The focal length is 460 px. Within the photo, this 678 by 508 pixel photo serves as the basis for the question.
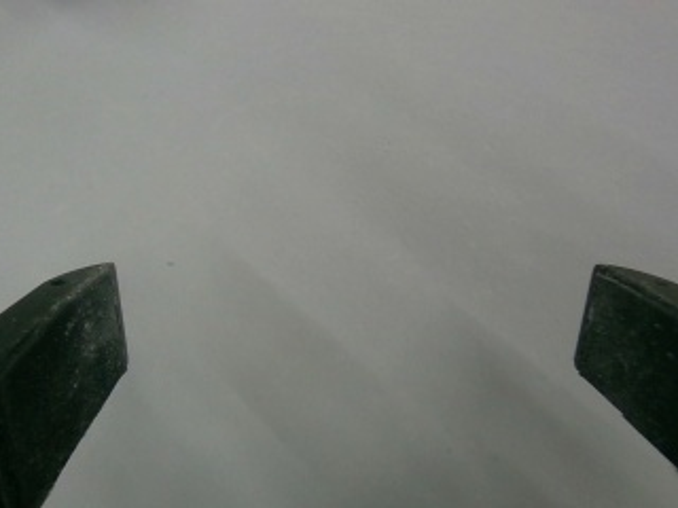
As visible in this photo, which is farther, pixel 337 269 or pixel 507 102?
pixel 507 102

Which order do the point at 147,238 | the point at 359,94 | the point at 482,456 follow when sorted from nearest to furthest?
the point at 482,456
the point at 147,238
the point at 359,94

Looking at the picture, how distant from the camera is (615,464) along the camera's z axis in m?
0.109

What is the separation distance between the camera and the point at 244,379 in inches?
4.55

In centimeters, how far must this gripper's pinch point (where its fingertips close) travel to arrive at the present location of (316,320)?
1.7

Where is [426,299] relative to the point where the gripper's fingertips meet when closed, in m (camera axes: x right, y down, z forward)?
(0.021, 0.006, 0.011)

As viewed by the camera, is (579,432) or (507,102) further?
(507,102)

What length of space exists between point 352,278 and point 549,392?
0.184ft

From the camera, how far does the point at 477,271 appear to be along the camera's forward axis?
0.417 ft

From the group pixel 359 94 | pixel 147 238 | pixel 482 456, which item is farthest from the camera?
pixel 359 94

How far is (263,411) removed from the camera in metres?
0.113

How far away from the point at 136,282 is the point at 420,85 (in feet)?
0.353

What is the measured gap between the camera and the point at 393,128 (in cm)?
14.6

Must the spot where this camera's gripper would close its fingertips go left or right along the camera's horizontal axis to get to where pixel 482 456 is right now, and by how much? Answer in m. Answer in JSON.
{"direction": "right", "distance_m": 0.031}

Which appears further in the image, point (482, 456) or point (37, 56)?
point (37, 56)

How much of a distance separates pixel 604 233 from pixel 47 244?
15.9 cm

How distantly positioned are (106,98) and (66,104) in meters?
0.014

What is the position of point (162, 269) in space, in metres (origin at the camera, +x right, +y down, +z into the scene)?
(-0.050, 0.004, 0.127)

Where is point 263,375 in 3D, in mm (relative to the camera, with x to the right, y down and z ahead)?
(-19, 31, 116)

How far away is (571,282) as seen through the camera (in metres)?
0.126

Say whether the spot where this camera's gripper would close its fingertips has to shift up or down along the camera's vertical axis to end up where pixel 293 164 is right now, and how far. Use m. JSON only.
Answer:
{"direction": "up", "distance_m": 0.034}

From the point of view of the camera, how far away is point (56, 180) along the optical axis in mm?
138

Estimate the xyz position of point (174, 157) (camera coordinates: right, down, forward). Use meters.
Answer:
(-0.052, -0.030, 0.141)

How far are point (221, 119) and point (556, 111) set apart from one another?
4.17 inches

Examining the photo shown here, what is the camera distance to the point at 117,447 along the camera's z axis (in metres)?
0.109

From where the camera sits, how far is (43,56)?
159mm

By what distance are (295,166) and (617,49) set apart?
0.115m
